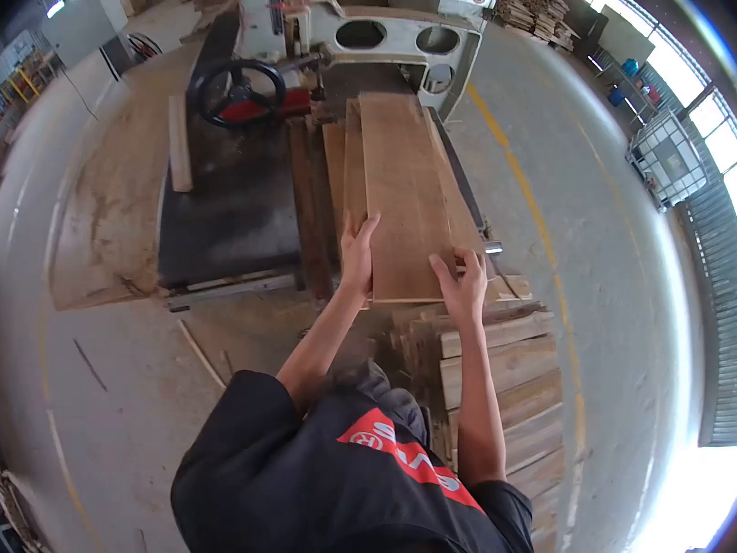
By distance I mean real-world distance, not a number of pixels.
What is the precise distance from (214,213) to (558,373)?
51.46 inches

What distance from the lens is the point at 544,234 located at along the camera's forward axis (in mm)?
1741

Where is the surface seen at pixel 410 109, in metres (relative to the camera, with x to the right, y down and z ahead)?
(0.106, -0.398, 0.587)

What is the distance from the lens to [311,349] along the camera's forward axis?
1.344 feet

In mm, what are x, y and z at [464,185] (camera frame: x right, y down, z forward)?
(269, -256, 735)

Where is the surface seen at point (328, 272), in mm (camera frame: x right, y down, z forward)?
(-88, -9, 627)

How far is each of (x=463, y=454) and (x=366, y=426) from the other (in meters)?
0.185

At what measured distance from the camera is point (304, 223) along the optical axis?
629mm

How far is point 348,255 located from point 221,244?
0.410m

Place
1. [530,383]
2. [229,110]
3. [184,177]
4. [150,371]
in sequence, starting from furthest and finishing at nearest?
[150,371]
[530,383]
[229,110]
[184,177]

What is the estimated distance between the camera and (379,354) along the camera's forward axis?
4.519 ft

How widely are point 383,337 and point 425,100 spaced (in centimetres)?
109.9

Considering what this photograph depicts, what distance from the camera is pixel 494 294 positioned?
152.5cm

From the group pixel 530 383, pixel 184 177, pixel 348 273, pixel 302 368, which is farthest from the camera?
pixel 530 383

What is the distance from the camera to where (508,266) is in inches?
63.44

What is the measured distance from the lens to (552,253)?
1.699 metres

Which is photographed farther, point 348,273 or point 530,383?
point 530,383

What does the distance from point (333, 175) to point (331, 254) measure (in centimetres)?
20.9

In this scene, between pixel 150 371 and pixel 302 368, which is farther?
pixel 150 371

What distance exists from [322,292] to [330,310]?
0.648 ft

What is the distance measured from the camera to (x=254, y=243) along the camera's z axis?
65.7 cm

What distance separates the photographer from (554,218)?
178.2cm

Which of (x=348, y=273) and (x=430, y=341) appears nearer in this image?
(x=348, y=273)
